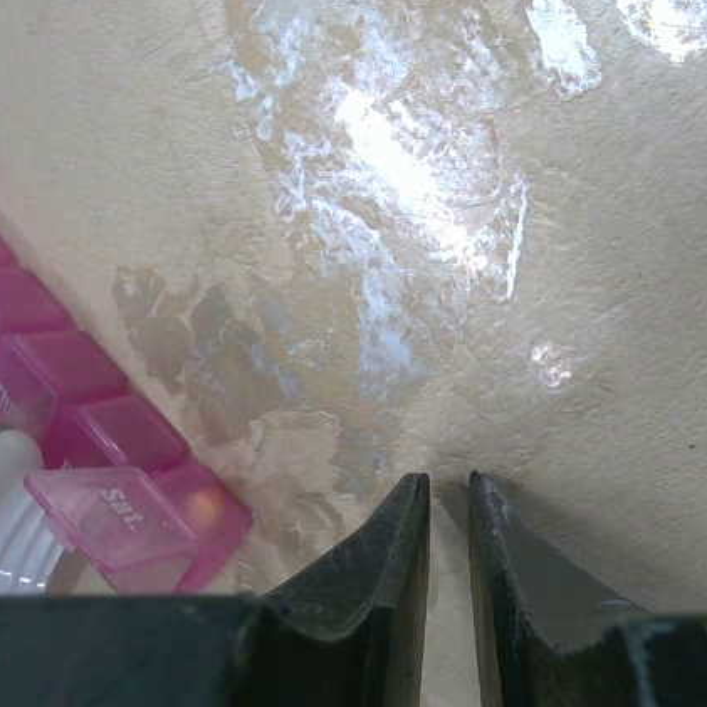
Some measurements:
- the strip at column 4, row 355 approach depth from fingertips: 4.5 cm.
